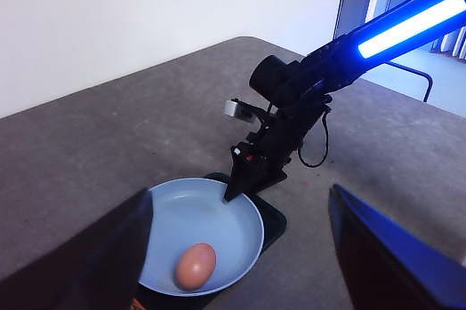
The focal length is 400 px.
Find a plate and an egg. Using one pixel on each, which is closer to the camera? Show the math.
Plate: at (209, 216), depth ~ 61.4 cm
Egg: at (195, 266), depth ~ 50.3 cm
Depths: 50.3 < 61.4
Closer to the camera: egg
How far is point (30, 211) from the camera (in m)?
0.599
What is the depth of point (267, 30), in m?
1.393
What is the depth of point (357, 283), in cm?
10.3
